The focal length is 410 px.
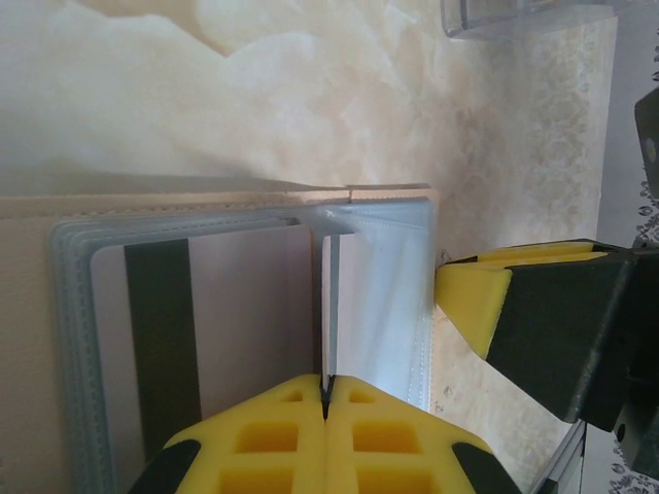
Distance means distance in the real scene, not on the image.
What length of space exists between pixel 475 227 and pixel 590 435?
0.531 metres

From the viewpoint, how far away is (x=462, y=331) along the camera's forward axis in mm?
159

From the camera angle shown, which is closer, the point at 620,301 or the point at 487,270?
the point at 620,301

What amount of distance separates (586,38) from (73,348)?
48.1cm

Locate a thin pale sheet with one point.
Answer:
[326,309]

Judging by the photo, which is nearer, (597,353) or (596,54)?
(597,353)

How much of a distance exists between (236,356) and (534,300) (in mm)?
102

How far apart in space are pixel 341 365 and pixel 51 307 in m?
0.085

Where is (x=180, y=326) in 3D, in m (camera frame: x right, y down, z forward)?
(-0.031, 0.017, 0.089)

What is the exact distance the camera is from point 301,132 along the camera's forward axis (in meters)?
0.117

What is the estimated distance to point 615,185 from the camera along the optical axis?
1.785 ft

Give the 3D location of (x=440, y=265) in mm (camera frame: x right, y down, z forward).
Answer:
(55, 7, 190)

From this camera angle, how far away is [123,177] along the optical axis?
3.20 inches

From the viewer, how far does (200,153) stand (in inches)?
3.69

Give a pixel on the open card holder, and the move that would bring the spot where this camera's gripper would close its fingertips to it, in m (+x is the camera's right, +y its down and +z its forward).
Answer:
(26,340), offset (-0.053, -0.018, -0.023)

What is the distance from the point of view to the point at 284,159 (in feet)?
0.371

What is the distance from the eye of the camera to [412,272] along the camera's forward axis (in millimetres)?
161

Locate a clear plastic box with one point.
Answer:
(515, 15)

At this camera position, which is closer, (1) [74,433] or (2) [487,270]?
(1) [74,433]

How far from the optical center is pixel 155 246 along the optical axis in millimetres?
84
